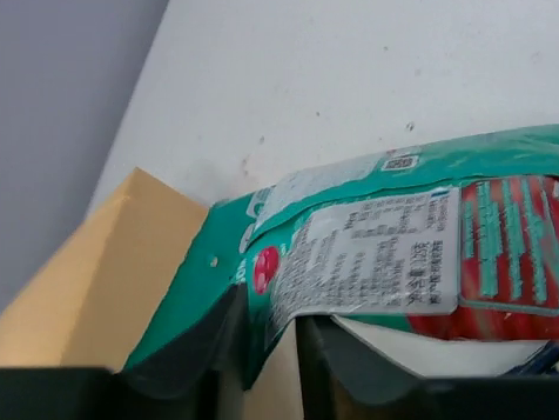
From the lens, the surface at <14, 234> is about 68 cm away.
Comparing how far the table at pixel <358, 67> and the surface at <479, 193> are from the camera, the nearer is the surface at <479, 193>.
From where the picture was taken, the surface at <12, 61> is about 61 cm away.
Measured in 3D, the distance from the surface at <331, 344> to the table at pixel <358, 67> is 37 cm.
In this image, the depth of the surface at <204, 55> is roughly 59 cm.
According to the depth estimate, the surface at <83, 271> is 33 cm from the camera.
